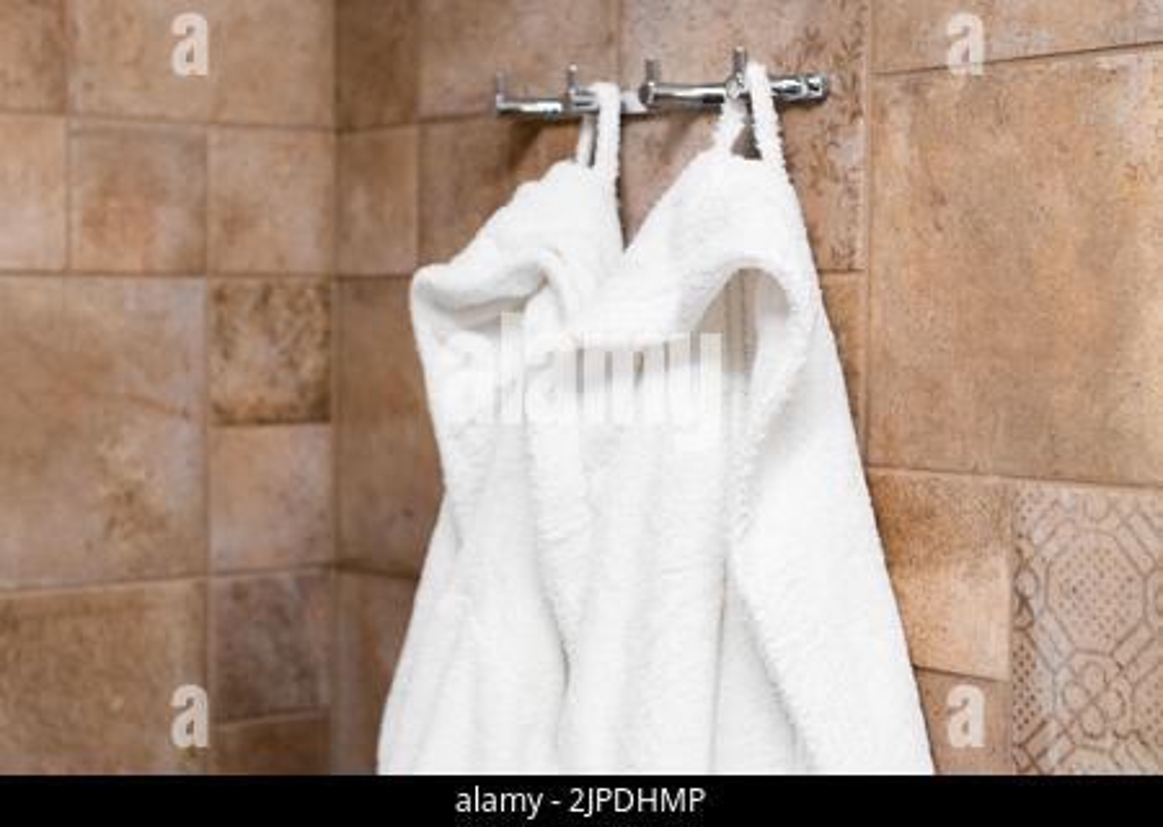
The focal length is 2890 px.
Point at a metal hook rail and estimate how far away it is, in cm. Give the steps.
Location: (660, 94)
Edge pixels: (494, 104), (828, 83)
Span in pixels = √((828 − 494)² + (104 − 83)²) = 335 px
Real span ≈ 29.5 cm
Distance from the camera = focal length × real span / span in pixels = 2890 × 29.5 / 335 = 254.5 cm
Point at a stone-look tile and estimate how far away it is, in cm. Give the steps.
Location: (383, 432)
Edge pixels: (373, 280), (391, 572)
Span in pixels = √((391 − 373)² + (572 − 280)²) = 293 px
Real span ≈ 29.7 cm
Distance from the camera = focal length × real span / span in pixels = 2890 × 29.7 / 293 = 292.9 cm
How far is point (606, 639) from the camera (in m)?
2.464
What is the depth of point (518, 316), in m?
2.632
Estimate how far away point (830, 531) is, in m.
2.381
